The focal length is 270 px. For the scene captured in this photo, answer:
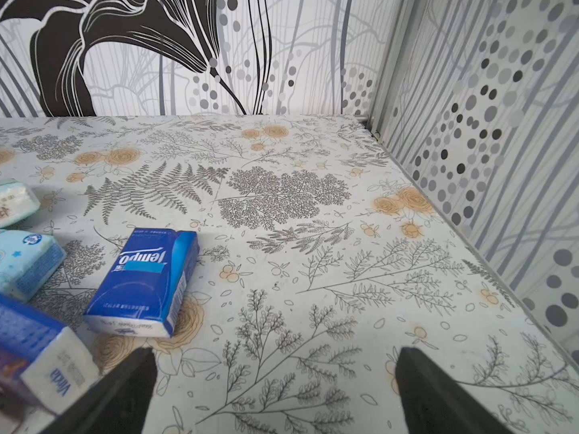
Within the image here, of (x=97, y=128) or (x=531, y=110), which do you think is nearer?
(x=531, y=110)

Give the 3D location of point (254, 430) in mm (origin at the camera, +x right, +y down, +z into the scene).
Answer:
(-20, 112, 155)

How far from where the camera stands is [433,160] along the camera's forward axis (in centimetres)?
40.6

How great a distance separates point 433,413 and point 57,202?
0.34m

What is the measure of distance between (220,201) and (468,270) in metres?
0.25

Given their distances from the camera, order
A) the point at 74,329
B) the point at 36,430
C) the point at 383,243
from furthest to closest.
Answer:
the point at 383,243
the point at 74,329
the point at 36,430

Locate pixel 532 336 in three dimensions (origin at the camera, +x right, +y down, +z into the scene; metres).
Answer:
(0.184, 0.084, 0.217)

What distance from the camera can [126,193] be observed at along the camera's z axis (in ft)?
0.94

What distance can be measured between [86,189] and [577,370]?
450 millimetres

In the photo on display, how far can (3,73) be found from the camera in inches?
14.80

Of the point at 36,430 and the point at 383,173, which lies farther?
the point at 383,173

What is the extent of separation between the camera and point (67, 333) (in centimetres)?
13.4

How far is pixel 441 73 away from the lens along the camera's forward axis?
38.3cm

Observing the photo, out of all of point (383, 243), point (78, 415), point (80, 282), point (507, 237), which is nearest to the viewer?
point (78, 415)

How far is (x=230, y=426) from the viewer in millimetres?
155

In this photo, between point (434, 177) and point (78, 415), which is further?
point (434, 177)

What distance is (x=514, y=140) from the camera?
30.1cm

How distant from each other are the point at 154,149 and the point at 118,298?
0.24 metres

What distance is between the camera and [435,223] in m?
0.30

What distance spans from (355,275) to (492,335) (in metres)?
0.10

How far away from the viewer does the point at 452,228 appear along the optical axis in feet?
0.97

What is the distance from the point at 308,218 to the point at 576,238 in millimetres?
238

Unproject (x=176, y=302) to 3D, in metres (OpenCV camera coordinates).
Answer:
(-0.079, 0.055, 0.185)
